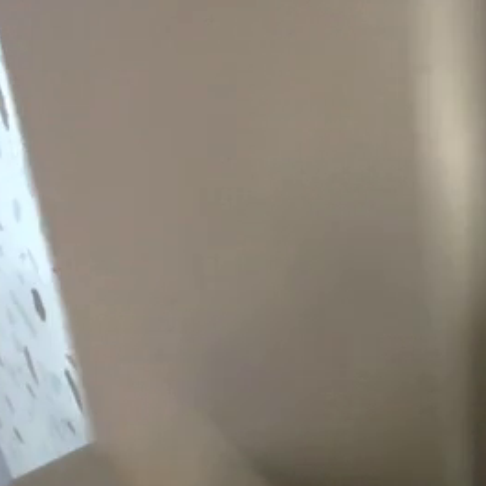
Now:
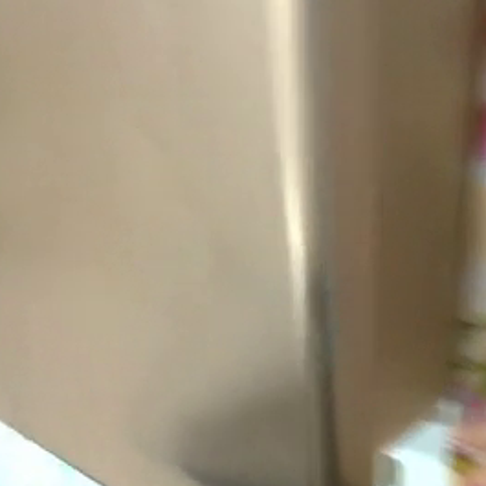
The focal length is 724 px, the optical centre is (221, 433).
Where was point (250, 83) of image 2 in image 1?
out of view
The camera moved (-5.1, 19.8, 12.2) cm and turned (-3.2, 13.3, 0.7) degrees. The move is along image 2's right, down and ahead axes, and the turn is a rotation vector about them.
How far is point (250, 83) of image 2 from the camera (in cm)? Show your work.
In image 1: out of view, so can't triangulate
Estimated depth ≈ 9.4 cm
